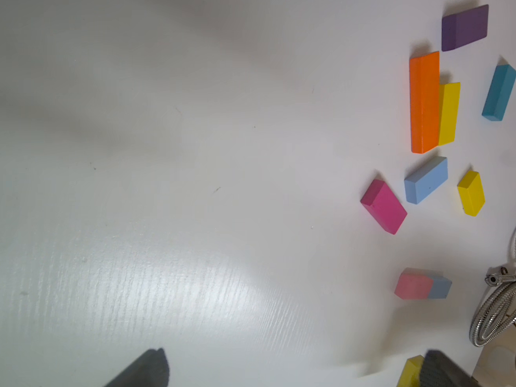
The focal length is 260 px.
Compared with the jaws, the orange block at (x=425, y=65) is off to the right.
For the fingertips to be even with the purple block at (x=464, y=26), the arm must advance 10.1 in.
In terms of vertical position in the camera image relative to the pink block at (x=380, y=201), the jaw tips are further down.
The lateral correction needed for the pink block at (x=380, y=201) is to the right.
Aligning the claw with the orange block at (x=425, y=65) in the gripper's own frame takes 5.0 in to the right and 3.7 in up.
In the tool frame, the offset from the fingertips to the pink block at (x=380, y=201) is 3.5 in to the right, 0.9 in down and 7.3 in forward.
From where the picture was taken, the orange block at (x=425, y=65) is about 10.0 in away.
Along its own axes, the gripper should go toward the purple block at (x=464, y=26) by 6.8 in to the right and 5.0 in up.
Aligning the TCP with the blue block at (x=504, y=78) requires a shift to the right.
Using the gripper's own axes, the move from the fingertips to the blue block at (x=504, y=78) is 10.4 in to the right, 3.2 in up and 12.1 in forward.
